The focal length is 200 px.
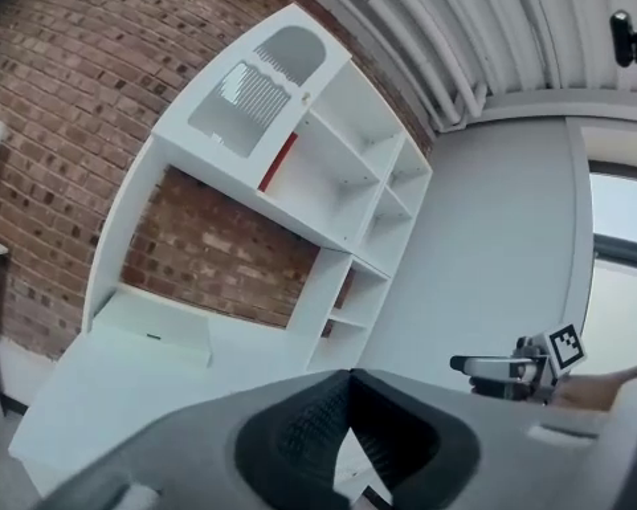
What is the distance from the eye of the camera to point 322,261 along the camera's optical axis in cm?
88.5

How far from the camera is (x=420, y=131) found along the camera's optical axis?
1364 mm

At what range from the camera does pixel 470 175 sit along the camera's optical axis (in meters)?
1.13

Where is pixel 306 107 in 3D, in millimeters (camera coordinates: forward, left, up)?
(552, 49, 449)

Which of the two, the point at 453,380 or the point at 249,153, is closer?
the point at 249,153

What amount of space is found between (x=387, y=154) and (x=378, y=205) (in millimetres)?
263

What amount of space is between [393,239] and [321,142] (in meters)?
0.57

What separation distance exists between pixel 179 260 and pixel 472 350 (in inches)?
54.22

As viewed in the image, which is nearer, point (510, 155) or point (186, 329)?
point (186, 329)

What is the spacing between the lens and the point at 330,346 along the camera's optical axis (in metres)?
0.99

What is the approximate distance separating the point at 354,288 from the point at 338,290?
0.32 m

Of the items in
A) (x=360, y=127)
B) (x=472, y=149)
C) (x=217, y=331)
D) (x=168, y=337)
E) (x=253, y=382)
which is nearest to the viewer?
(x=168, y=337)

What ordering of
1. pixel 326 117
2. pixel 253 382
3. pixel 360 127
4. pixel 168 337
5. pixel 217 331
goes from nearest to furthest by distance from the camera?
pixel 168 337 → pixel 253 382 → pixel 217 331 → pixel 326 117 → pixel 360 127

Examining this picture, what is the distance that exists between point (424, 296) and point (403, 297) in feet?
0.47

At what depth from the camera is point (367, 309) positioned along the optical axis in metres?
0.91

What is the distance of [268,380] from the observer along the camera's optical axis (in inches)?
22.41

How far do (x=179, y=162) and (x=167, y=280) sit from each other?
0.43 meters

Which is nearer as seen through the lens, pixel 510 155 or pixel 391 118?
pixel 391 118

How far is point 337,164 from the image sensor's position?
2.672 feet

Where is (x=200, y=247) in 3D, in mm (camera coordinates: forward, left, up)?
(749, 461, 37)

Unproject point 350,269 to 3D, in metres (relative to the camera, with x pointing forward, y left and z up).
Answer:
(1.084, -0.173, -0.079)

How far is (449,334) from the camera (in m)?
0.87

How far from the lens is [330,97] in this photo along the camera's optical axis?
0.81m
